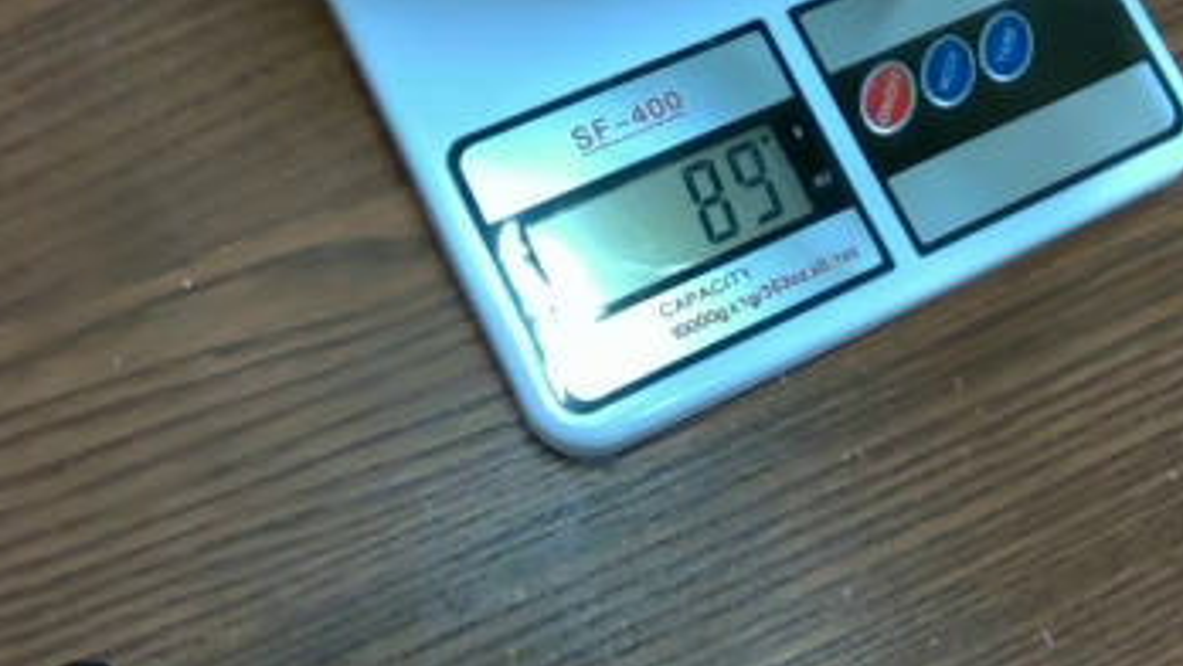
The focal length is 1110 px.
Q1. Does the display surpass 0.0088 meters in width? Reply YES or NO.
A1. YES.

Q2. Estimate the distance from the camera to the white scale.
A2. It's about 0.21 meters away.

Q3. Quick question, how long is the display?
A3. It comes to about 0.05 meters.

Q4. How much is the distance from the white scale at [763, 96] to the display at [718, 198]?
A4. Roughly 0.02 meters in a straight line.

